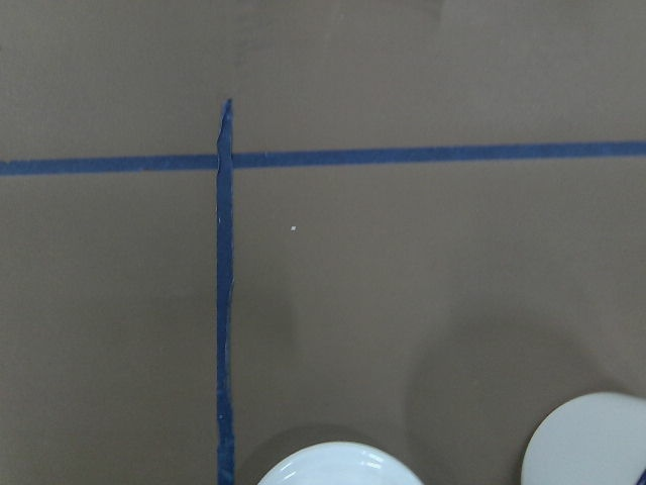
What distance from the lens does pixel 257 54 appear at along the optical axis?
29.3cm

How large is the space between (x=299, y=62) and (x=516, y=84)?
0.136m

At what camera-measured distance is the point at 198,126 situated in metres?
0.286

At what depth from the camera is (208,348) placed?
0.885ft

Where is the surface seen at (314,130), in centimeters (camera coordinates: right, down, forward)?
(-0.6, -7.0, 28.7)

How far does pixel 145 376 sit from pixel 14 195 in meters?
0.135

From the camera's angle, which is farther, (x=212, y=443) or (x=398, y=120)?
(x=398, y=120)

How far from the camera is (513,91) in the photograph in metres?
0.291

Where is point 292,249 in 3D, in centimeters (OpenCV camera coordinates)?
(-1.9, 0.2, 27.8)

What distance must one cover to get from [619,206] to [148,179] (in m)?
0.283

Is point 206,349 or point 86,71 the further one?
point 86,71

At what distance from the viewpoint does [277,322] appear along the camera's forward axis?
0.272 metres

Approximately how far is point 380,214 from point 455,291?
0.063 metres

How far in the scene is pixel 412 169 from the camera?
11.20 inches

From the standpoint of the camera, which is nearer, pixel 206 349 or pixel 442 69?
pixel 206 349

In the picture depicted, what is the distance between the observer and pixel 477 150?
0.939ft

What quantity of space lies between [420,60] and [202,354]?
0.728 ft

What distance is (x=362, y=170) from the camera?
284mm

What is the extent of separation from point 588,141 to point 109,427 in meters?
0.329

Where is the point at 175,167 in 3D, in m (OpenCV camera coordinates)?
(-0.089, -0.047, 0.283)

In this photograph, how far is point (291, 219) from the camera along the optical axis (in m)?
0.280
